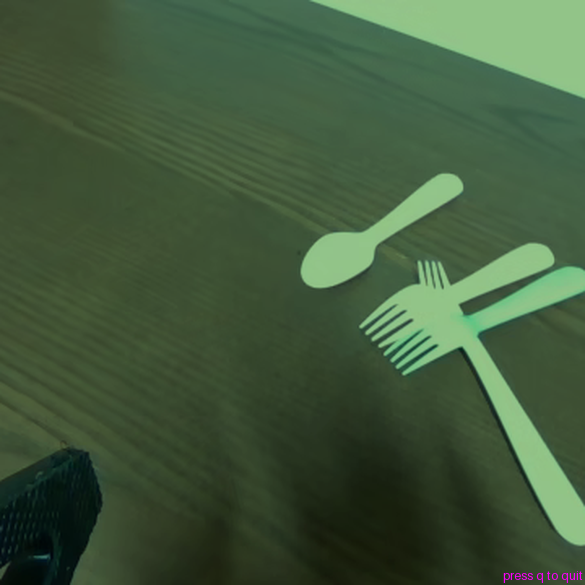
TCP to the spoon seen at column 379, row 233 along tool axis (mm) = 247
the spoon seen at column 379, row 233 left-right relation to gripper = right
